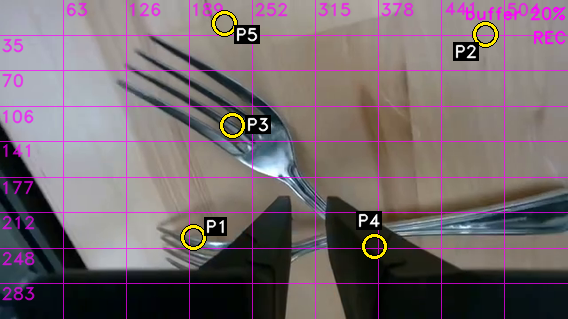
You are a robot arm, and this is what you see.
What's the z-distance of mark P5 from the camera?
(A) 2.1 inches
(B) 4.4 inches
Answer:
B
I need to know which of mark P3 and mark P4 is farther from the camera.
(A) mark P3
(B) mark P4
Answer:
A
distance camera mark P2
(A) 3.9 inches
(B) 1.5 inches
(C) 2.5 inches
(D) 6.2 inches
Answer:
A
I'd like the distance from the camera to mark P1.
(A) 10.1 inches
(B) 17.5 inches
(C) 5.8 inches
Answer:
C
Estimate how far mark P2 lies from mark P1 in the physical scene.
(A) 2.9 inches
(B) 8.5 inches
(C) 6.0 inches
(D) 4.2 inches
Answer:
C
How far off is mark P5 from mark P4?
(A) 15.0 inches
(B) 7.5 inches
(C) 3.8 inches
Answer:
C
